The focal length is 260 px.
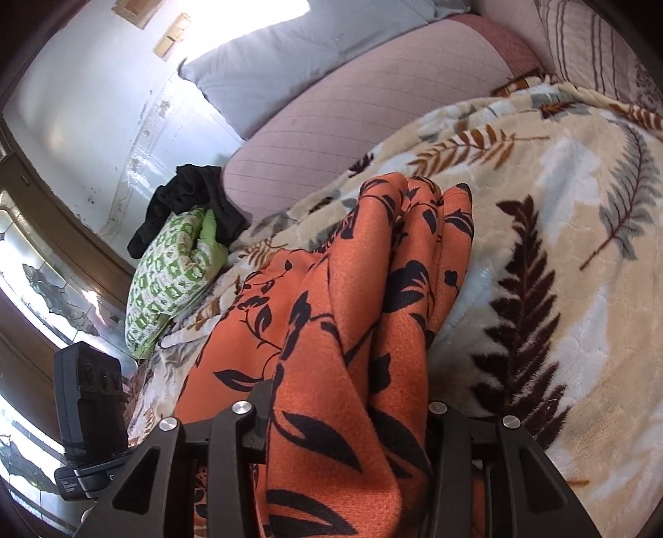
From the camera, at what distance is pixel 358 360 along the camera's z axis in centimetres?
7.4

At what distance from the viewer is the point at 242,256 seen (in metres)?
0.524

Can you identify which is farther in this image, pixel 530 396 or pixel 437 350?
pixel 437 350

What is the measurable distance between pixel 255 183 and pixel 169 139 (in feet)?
1.751

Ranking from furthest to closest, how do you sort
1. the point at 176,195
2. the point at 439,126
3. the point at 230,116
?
the point at 176,195, the point at 230,116, the point at 439,126

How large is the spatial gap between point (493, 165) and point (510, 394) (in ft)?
0.684

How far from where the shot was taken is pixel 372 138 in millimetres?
362

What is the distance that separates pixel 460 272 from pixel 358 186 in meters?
0.279

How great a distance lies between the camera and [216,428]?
68 millimetres

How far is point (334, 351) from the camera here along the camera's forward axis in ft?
0.234

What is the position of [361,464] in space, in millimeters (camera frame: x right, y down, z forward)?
(7, 46, 56)

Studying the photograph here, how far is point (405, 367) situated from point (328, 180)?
1.350 ft

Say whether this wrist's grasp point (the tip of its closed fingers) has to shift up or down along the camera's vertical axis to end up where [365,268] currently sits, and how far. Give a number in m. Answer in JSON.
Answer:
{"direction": "up", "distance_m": 0.044}

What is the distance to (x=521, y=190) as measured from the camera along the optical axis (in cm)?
16.5

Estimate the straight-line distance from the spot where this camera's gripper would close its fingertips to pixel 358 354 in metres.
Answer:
0.057

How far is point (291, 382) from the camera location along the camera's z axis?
0.071 meters

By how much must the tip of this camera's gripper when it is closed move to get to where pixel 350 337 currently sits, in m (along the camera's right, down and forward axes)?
(0.003, -0.023, -0.055)

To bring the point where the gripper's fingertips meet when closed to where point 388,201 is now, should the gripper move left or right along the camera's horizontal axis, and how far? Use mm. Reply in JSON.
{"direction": "right", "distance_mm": 21}

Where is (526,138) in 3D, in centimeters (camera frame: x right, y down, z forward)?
(20.5, -16.5, 18.0)

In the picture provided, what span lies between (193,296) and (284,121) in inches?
16.81

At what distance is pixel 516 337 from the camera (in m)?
0.123

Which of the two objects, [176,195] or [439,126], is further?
[176,195]

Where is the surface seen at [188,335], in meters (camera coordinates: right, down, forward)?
(-0.298, 0.090, 0.449)

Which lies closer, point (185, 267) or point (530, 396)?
point (530, 396)

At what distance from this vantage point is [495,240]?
166 millimetres

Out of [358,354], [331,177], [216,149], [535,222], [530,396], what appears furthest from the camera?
[216,149]

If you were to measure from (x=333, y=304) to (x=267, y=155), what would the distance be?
46.2 centimetres
